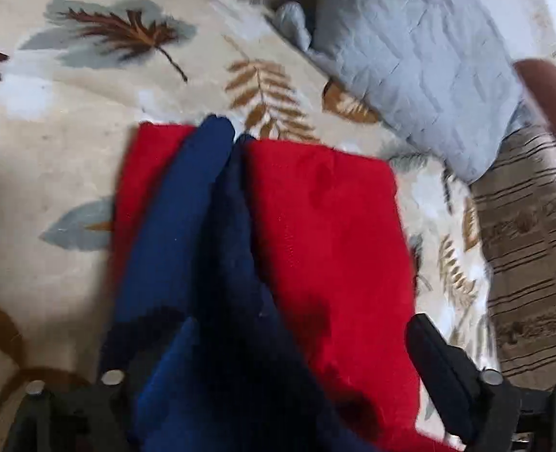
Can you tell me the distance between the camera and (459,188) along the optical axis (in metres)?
0.552

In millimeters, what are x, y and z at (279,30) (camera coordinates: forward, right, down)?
(328, -2, -256)

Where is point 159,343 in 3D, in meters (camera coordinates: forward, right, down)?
(0.086, -0.039, 0.038)

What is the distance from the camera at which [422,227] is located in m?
0.403

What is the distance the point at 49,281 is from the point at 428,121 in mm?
510

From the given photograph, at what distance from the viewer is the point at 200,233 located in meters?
0.146

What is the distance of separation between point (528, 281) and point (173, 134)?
2.349 ft

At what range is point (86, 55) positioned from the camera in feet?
0.502

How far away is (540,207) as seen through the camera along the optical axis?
484 millimetres

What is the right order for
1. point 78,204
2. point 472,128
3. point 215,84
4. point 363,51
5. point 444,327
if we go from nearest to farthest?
1. point 78,204
2. point 215,84
3. point 363,51
4. point 444,327
5. point 472,128

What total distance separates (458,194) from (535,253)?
24.6 cm

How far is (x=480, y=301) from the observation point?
1.445 ft

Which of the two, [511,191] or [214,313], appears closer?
[214,313]

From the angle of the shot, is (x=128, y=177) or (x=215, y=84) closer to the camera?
(x=128, y=177)

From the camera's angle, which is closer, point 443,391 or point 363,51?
point 443,391

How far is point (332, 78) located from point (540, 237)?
0.577 metres

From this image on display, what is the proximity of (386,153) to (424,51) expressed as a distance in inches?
6.85

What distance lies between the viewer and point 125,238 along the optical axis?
13.5 cm

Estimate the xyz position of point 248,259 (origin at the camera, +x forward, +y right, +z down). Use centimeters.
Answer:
(13.9, -1.4, 1.6)

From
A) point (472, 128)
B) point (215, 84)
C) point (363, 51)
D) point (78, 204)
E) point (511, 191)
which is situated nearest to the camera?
point (78, 204)

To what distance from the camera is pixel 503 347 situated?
48.2cm

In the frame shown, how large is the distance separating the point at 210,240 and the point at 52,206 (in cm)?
8.8

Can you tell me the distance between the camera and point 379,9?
0.290m
